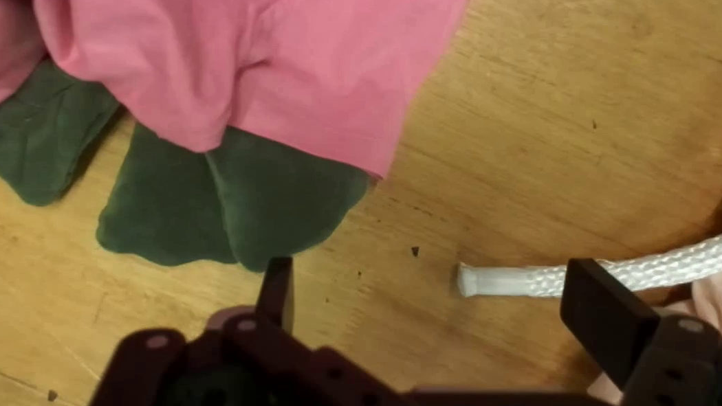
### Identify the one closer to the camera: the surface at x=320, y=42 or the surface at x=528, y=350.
surface at x=320, y=42

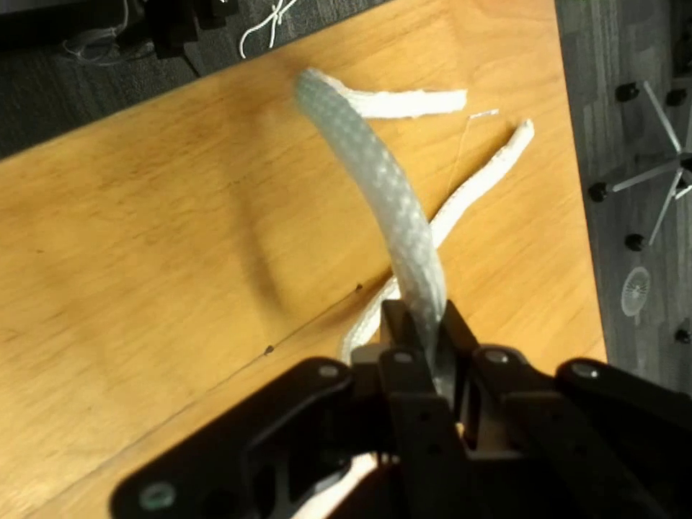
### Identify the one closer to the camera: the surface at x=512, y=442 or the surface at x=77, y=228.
surface at x=512, y=442

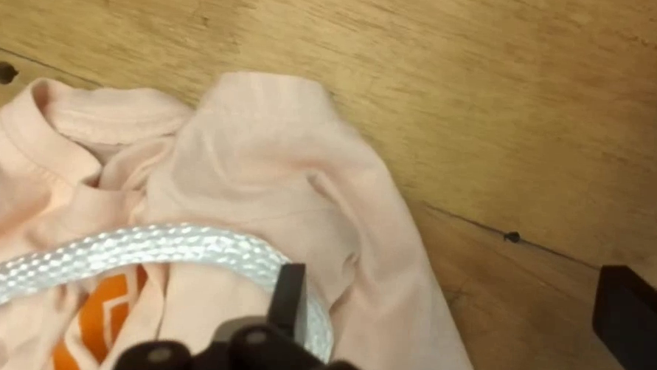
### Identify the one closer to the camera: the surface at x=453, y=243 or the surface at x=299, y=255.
surface at x=299, y=255

